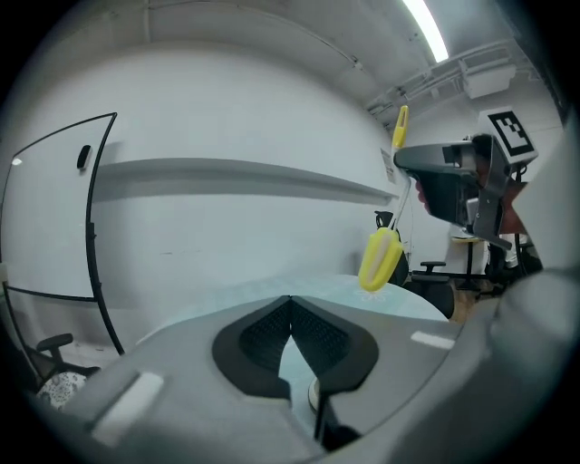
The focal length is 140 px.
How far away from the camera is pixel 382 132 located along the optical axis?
2153mm

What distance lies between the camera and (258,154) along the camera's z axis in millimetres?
824

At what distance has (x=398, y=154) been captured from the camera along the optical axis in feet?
0.480

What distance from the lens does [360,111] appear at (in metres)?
1.752

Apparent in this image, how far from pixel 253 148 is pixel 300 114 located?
67.5cm

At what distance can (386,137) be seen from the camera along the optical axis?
2.237 meters

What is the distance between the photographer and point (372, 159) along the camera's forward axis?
1.649m

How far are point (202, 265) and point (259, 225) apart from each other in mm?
463

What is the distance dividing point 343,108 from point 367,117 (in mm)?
808

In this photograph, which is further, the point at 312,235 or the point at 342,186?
the point at 342,186

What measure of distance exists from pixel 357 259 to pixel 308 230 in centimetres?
78.9

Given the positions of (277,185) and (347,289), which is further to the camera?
(277,185)

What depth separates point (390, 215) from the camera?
3.766 ft

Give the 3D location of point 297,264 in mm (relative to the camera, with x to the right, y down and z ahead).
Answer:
(49, 280, 1086)

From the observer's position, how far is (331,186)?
4.504 feet

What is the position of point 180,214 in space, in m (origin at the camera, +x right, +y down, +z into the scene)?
(-0.680, -0.094, 0.706)

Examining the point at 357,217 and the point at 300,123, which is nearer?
the point at 300,123

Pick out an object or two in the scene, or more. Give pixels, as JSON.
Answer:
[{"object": "ceiling tube", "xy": [424, 27]}]
